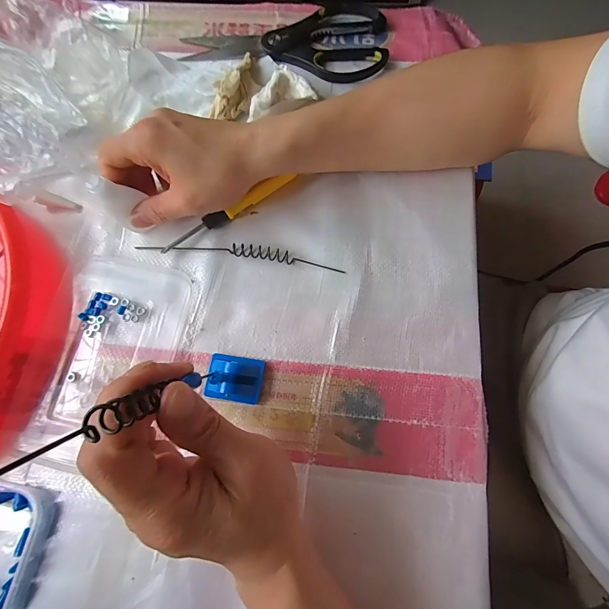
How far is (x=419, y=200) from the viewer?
291 millimetres

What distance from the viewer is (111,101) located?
343mm

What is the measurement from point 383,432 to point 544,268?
53.9 centimetres

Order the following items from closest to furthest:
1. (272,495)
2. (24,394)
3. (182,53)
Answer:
(272,495), (24,394), (182,53)

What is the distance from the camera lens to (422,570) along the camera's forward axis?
0.225 metres

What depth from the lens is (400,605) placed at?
219 mm

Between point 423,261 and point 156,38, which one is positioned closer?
point 423,261

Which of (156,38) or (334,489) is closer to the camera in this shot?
(334,489)

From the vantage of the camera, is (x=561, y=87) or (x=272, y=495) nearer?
(x=272, y=495)

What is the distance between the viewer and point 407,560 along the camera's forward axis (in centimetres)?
22.8

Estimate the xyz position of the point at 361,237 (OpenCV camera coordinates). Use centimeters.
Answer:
(5.2, -6.1, 28.5)

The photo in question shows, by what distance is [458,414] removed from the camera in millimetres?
245

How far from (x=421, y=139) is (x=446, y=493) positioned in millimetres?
277

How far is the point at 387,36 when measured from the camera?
0.342 metres

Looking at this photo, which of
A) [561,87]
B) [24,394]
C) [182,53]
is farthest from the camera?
[182,53]

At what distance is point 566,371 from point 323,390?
0.681ft

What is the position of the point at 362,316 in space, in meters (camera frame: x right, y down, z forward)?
(0.050, 0.010, 0.270)

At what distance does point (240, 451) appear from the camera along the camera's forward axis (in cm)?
16.1

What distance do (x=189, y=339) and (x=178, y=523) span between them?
6.17 inches

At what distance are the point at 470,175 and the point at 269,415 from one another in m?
0.277

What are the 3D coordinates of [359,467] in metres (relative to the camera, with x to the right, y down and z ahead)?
(0.042, 0.121, 0.244)

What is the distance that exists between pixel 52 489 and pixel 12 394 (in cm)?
8.6

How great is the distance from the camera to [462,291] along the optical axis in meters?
0.265
